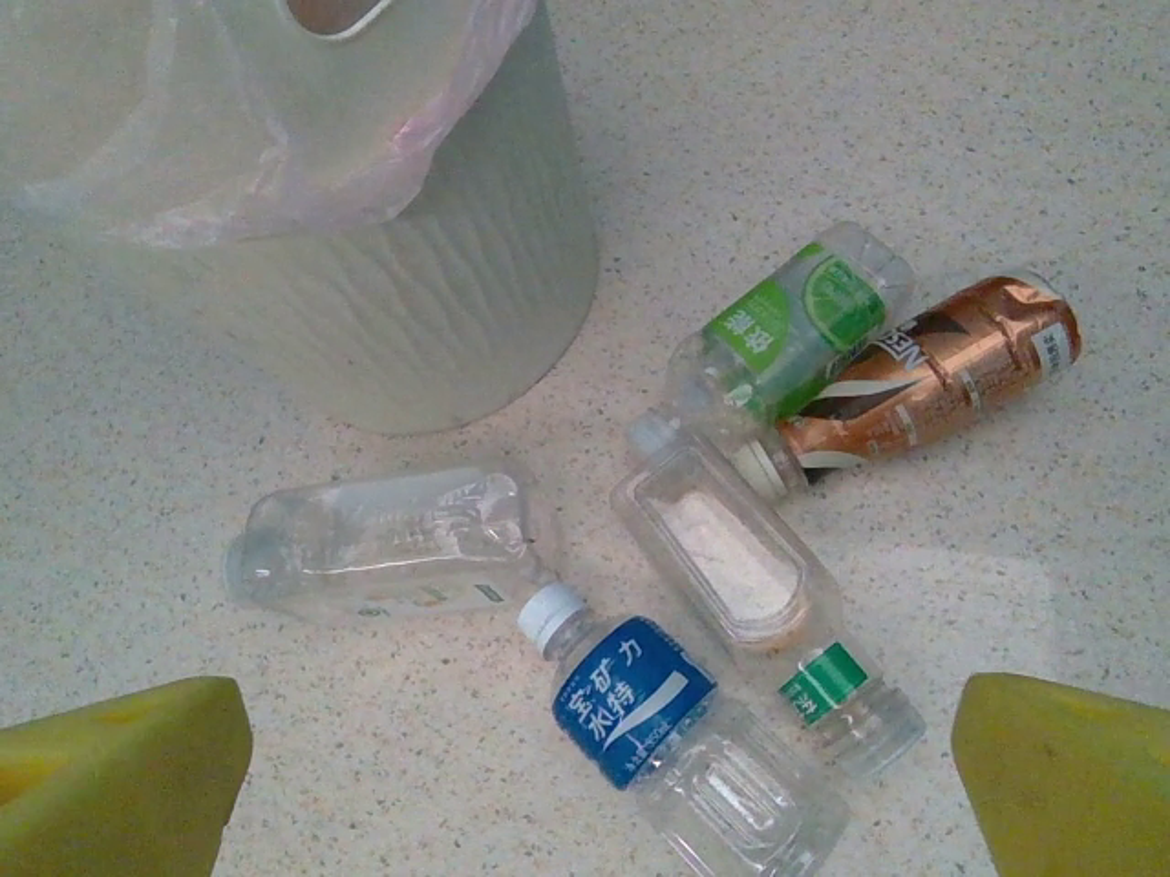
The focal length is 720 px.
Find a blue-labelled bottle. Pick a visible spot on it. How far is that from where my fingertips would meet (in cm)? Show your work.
Where the fingertips would meet: at (598, 711), depth ≈ 9.3 cm
Blue-labelled bottle: at (737, 804), depth ≈ 27.1 cm
Forward = object depth - fingertip depth = 27.1 - 9.3 = 17.8 cm
Right of the fingertips ≈ 5.6 cm
Down from the fingertips ≈ 10.2 cm
Distance = sqrt(forward^2 + right^2 + down^2) = sqrt(17.8^2 + 5.6^2 + 10.2^2) = 21.3 cm
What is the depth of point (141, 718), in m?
0.076
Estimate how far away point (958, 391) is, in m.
0.323
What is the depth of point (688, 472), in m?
0.332
